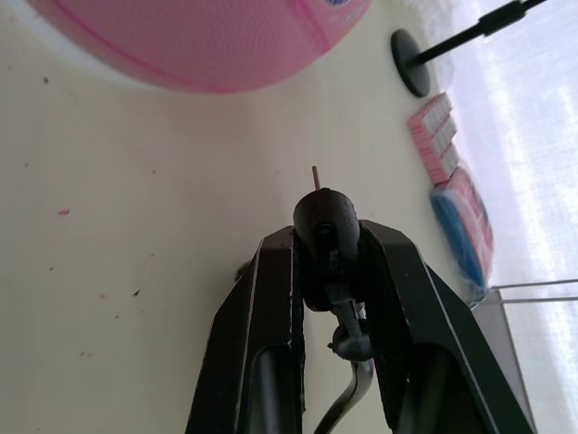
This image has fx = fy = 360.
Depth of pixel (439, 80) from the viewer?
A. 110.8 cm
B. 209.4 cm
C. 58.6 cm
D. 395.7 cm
C
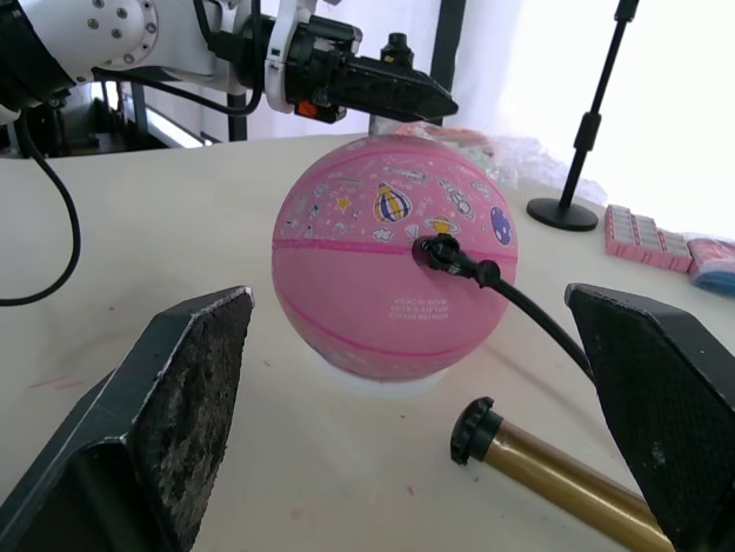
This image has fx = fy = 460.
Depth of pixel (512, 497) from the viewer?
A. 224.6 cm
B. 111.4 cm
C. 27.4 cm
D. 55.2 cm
C
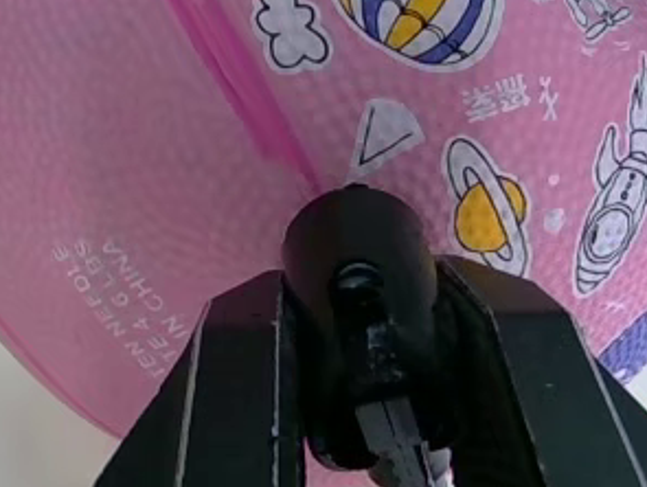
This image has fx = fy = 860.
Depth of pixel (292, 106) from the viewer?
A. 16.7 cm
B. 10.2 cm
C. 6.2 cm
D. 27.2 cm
B
